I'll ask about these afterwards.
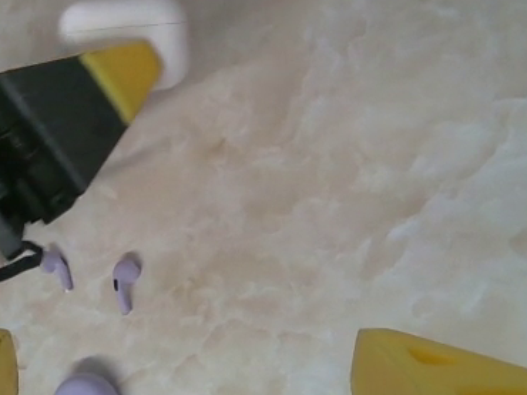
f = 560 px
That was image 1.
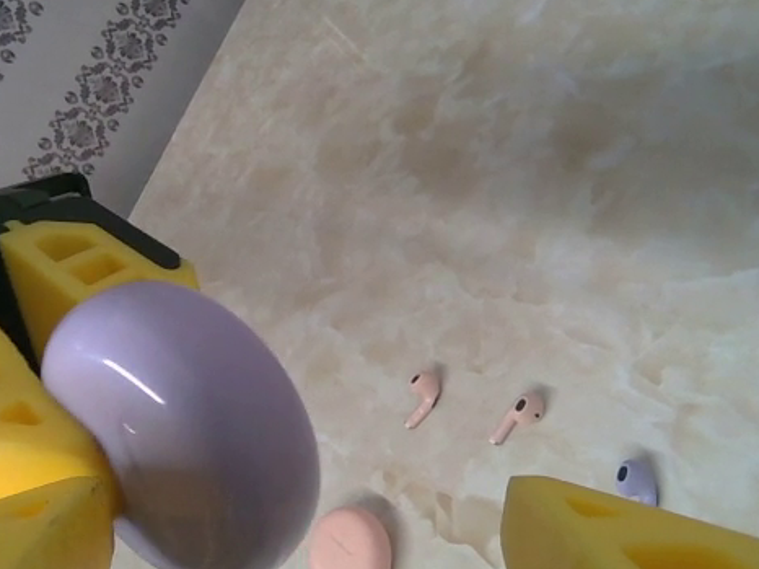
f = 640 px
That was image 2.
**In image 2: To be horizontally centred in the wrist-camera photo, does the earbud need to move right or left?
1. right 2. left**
2. left

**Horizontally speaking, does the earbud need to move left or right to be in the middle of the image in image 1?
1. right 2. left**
1. right

